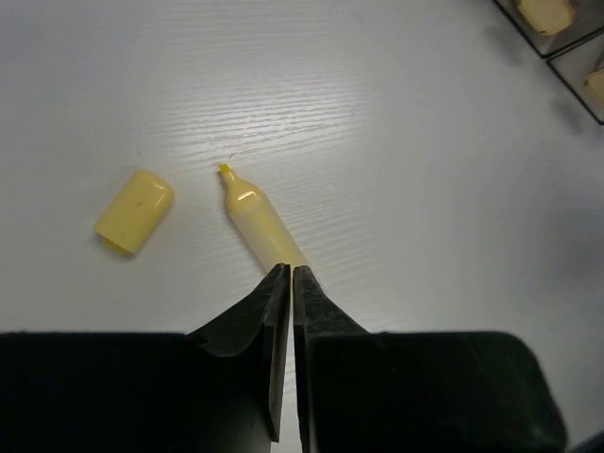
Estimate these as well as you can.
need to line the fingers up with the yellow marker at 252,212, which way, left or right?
left
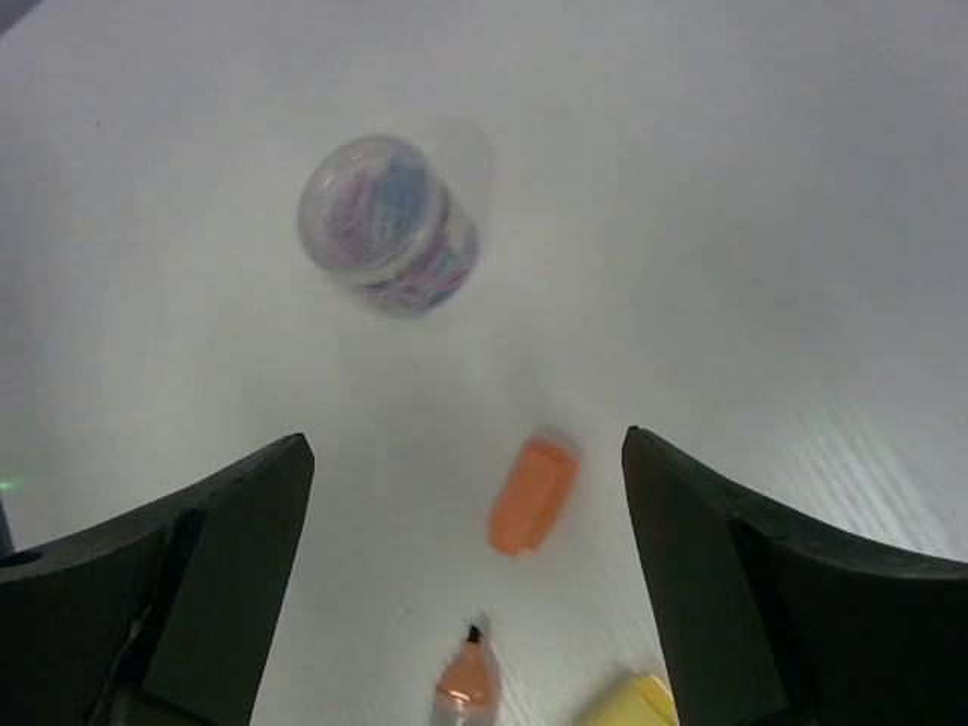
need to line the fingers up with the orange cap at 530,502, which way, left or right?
right
